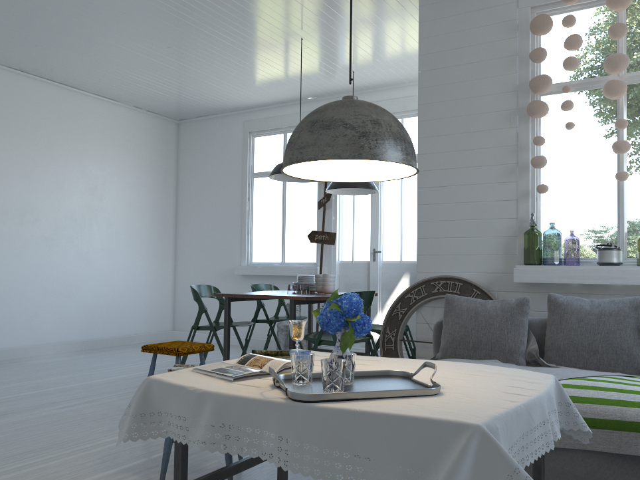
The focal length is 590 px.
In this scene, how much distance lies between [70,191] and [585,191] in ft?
21.7

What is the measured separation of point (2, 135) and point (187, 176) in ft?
9.93

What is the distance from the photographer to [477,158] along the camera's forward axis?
495 cm

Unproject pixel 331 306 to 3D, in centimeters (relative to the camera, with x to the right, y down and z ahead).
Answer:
(5, 27, 242)

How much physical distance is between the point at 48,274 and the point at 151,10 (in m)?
3.95

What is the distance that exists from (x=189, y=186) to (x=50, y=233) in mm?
2506

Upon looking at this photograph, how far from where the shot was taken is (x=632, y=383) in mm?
3364

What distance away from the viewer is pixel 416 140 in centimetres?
784

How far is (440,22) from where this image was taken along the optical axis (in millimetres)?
5186

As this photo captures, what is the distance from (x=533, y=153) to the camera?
15.6ft

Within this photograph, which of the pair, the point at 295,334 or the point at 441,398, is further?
the point at 295,334

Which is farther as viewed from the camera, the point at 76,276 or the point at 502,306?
the point at 76,276

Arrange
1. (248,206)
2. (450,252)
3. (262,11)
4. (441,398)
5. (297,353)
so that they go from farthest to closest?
(248,206)
(262,11)
(450,252)
(297,353)
(441,398)

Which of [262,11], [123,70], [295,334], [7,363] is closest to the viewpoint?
[295,334]

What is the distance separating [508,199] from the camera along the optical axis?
4802mm

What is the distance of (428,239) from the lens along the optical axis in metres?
5.14

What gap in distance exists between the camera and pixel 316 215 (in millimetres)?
8579

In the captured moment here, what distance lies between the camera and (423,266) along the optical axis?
5146 millimetres

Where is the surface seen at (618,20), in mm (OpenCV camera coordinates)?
(2266, -1667, 4515)

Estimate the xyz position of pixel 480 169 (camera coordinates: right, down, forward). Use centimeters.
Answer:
(134, -58, 493)

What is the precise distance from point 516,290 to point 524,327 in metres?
0.66

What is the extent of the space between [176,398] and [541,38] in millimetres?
4126

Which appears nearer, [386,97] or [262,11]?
[262,11]
